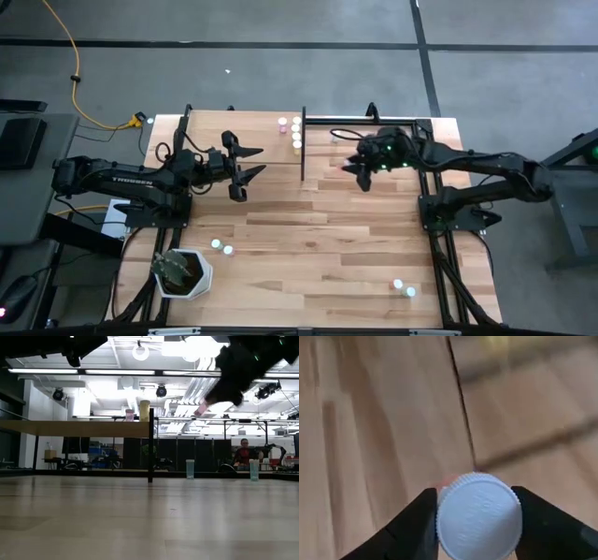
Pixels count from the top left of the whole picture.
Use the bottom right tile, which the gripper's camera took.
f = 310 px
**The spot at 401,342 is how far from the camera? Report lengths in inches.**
18.9 in.

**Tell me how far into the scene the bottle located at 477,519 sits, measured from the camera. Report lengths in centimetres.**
8.8 cm.

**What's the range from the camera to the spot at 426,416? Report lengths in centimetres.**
I'd estimate 38.6 cm.

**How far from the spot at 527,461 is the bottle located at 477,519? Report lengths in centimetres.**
I'd say 25.1 cm.

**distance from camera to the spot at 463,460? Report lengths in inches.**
Roughly 13.5 in from the viewpoint.

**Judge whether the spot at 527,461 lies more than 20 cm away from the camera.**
Yes.

